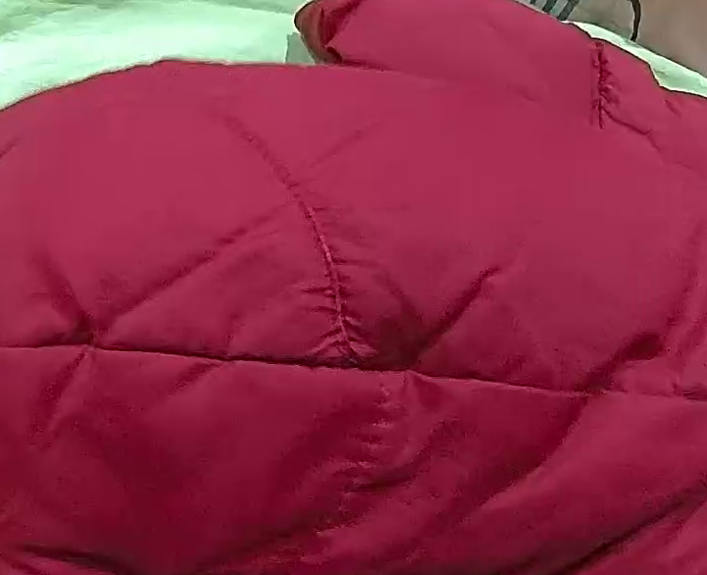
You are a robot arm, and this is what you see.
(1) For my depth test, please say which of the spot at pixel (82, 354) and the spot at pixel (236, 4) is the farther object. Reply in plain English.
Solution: Of the spot at pixel (82, 354) and the spot at pixel (236, 4), the one with the larger depth is the spot at pixel (236, 4).
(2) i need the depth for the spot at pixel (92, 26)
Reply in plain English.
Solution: The distance from the camera to the spot at pixel (92, 26) is 333 mm.
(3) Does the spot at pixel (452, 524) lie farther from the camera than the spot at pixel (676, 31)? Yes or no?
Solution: no
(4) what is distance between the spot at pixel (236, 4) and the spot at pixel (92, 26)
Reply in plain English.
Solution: The direct distance between the spot at pixel (236, 4) and the spot at pixel (92, 26) works out to 94 mm.
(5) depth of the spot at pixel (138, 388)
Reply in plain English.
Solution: The distance between the lens and the spot at pixel (138, 388) is 99 mm.
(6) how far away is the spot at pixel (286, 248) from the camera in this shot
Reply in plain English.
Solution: The spot at pixel (286, 248) is at a depth of 108 mm.
